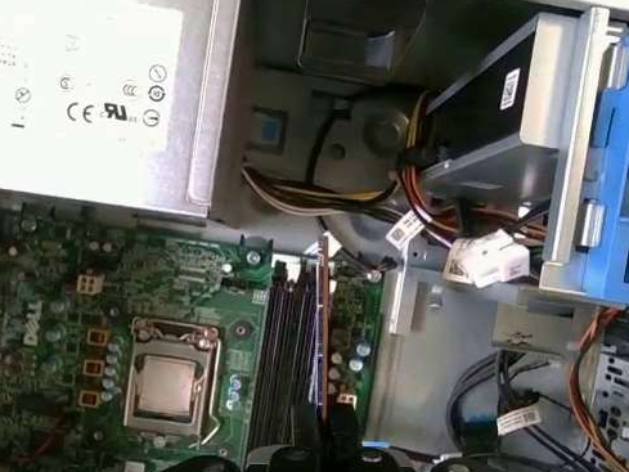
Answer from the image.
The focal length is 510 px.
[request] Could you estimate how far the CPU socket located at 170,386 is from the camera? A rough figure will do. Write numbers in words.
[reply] twenty-nine centimetres
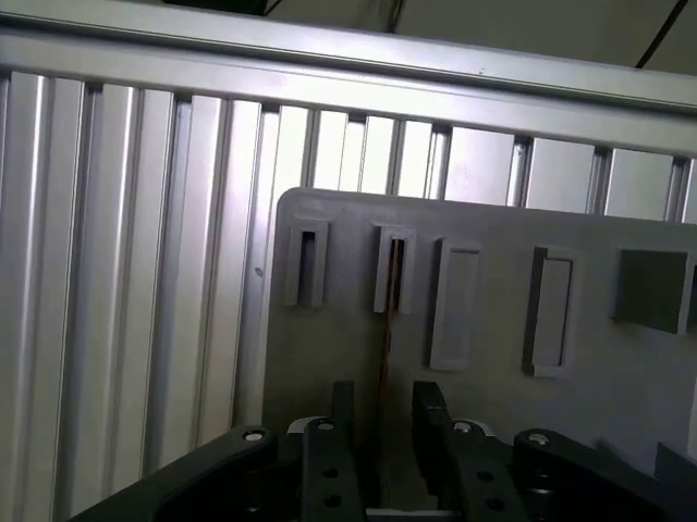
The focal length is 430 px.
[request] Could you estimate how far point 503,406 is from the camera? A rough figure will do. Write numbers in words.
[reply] twenty centimetres
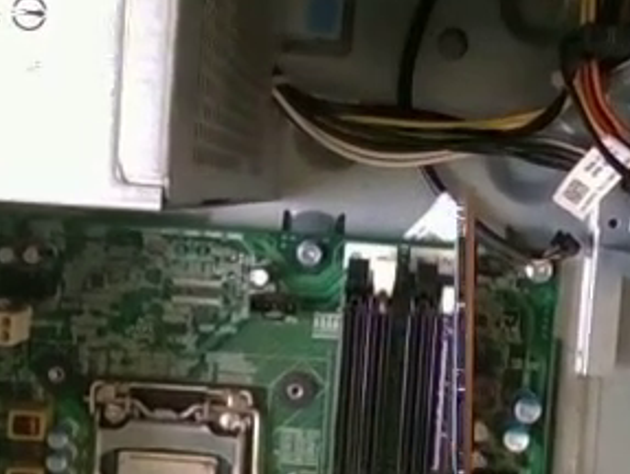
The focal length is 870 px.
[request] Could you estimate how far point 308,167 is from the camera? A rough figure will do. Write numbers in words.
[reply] twenty-eight centimetres
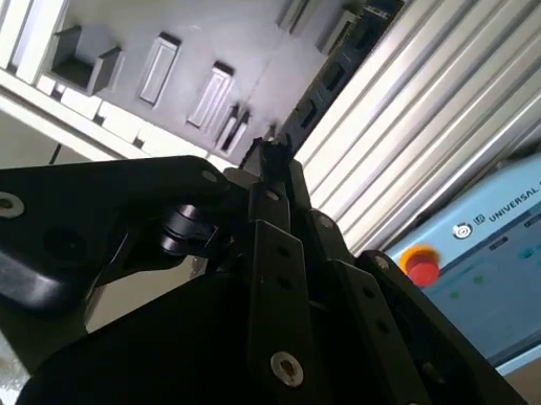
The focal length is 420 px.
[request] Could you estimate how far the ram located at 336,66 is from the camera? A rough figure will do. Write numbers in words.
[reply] fourteen centimetres
